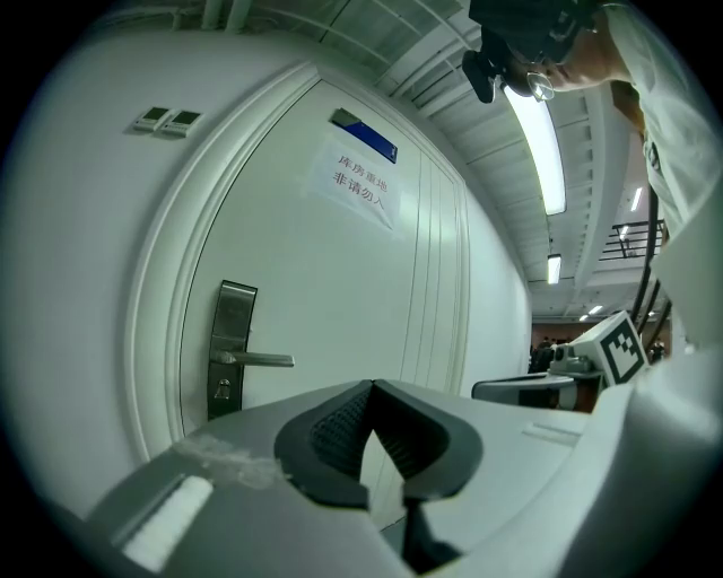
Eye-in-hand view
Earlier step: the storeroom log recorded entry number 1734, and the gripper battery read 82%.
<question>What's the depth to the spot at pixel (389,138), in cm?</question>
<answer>57.8 centimetres.</answer>
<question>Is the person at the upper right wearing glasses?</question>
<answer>Yes, the person is wearing glasses.</answer>
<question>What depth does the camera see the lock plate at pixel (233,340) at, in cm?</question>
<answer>27.5 centimetres.</answer>
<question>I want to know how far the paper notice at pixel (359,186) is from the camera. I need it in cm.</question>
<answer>47.5 centimetres.</answer>
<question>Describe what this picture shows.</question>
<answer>A wide-angle view from a gripper shows its black jaws in front of a closed white door with a metal handle and a paper sign, while a person wearing glasses and head-mounted gear leans in at the upper right.</answer>
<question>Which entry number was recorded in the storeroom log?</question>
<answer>The storeroom log recorded entry number 1734.</answer>
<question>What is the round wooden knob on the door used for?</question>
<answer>The door has a metal lever handle, not a round wooden knob, and it is used to open the door.</answer>
